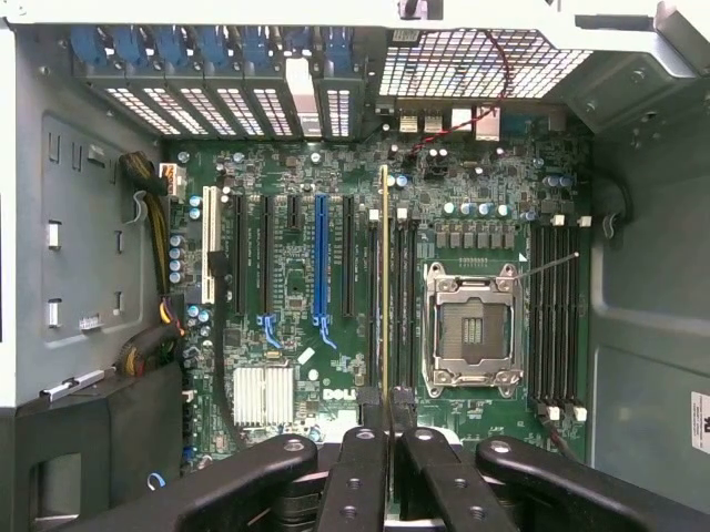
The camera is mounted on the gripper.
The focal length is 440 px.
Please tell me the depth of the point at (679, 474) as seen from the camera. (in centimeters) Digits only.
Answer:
24.6
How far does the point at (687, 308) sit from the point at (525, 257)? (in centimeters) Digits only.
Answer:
11.2
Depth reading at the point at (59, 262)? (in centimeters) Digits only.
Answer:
21.6
